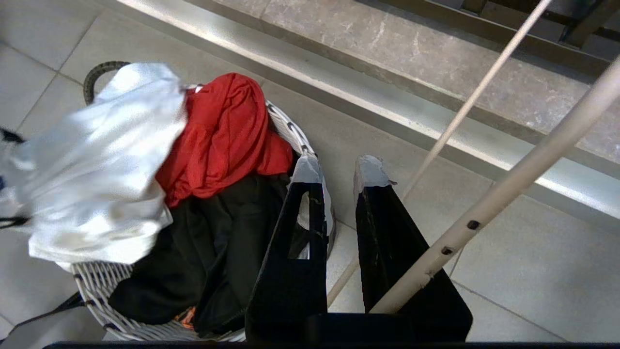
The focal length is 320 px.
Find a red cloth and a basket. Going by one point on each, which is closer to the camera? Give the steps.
Red cloth: pixel (226, 147), depth ≈ 38.9 cm
Basket: pixel (98, 275), depth ≈ 43.7 cm
Comparison: 38.9 < 43.7
Closer to the camera: red cloth
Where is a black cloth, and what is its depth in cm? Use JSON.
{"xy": [199, 268], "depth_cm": 40.7}
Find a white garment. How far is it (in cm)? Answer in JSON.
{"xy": [78, 173], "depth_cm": 35.4}
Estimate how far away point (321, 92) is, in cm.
71.6
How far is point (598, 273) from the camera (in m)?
0.616
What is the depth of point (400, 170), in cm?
71.7
